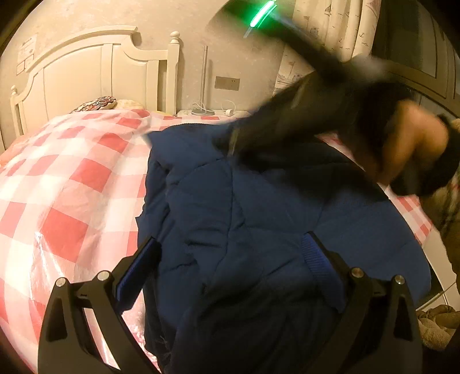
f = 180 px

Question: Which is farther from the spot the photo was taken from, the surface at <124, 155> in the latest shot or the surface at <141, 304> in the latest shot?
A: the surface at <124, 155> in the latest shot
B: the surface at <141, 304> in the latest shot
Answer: A

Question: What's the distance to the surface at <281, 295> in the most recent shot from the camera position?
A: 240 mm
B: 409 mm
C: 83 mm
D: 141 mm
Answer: C

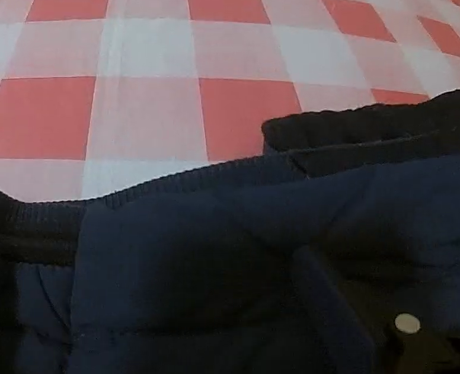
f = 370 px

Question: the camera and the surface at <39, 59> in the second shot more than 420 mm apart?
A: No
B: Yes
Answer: A

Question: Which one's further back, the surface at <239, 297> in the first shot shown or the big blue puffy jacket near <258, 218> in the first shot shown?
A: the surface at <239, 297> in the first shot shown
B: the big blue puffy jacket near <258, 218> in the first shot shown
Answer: B

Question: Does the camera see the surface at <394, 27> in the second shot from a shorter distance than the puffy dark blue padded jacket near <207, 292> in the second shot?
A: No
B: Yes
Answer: A

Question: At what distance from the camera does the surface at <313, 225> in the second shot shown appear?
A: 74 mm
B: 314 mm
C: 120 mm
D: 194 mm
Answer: C

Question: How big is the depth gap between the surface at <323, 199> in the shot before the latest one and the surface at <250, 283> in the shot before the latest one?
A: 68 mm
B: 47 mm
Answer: B

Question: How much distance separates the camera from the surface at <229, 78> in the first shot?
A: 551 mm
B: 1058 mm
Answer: B

